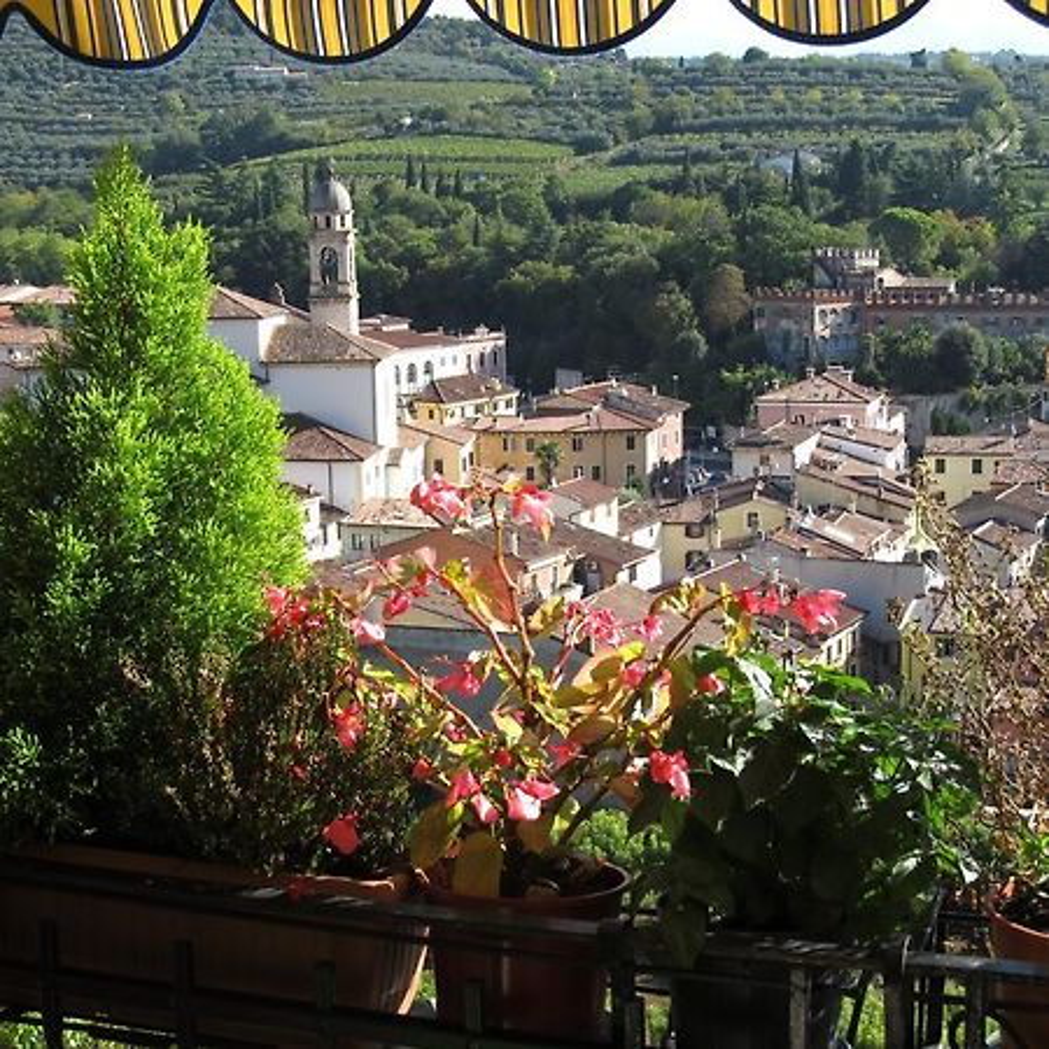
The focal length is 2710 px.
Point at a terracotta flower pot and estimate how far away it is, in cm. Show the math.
Location: (523, 968)
Edges: (437, 989), (618, 912)
Span in the image = sqrt((618 - 437)^2 + (989 - 912)^2) = 197 px
Physical span: about 24.2 cm
Depth = focal length * physical span / span in the image = 2710 * 24.2 / 197 = 332.9 cm
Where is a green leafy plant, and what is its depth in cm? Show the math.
Location: (803, 805)
Edges: (644, 798), (966, 812)
Span in the image = sqrt((966 - 644)^2 + (812 - 798)^2) = 322 px
Physical span: about 39.0 cm
Depth = focal length * physical span / span in the image = 2710 * 39.0 / 322 = 328.2 cm
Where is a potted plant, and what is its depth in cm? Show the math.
Location: (530, 740)
Edges: (516, 479), (539, 1033)
Span in the image = sqrt((539 - 516)^2 + (1033 - 479)^2) = 554 px
Physical span: about 68.7 cm
Depth = focal length * physical span / span in the image = 2710 * 68.7 / 554 = 336.1 cm
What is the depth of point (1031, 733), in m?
3.427
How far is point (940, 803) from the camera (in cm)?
329.3
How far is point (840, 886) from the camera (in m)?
3.277
